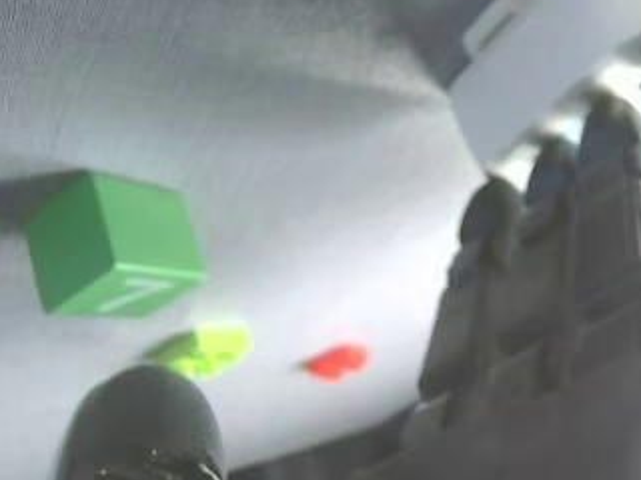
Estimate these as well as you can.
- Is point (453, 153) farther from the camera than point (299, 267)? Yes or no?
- No.
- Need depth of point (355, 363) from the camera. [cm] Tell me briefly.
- 44.7 cm or so.
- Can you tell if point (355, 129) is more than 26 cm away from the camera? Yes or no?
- No.
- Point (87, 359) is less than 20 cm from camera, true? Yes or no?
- No.
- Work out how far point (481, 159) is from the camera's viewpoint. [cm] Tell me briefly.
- 18.0 cm or so.
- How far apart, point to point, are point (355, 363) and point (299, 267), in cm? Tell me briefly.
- About 17.8 cm.
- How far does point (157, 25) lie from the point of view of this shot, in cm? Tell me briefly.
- Close to 14.8 cm.
